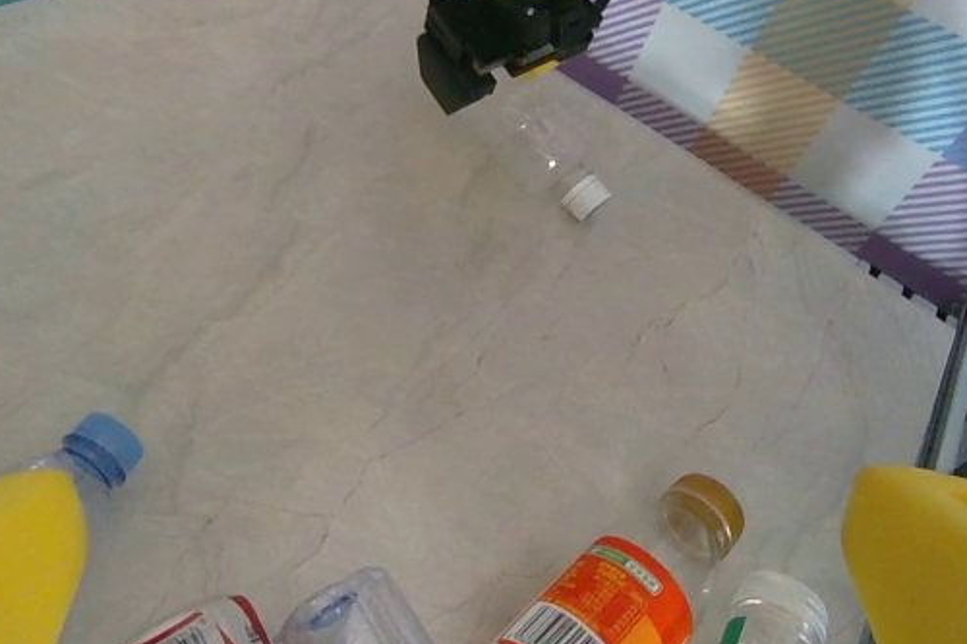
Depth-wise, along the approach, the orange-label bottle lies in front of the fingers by 13.5 centimeters.
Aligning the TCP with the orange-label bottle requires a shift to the right.
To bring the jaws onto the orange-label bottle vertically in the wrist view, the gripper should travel 20.6 centimeters down.
